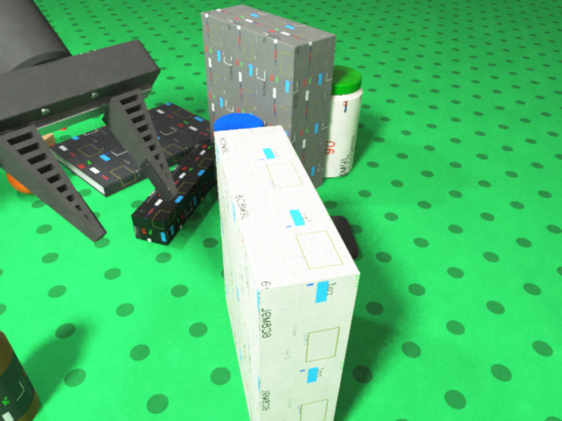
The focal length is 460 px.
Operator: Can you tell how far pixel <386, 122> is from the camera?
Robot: 800 millimetres.
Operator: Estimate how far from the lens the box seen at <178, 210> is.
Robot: 544 millimetres.
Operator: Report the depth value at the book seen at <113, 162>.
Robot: 645 millimetres.
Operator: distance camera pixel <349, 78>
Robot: 586 millimetres.
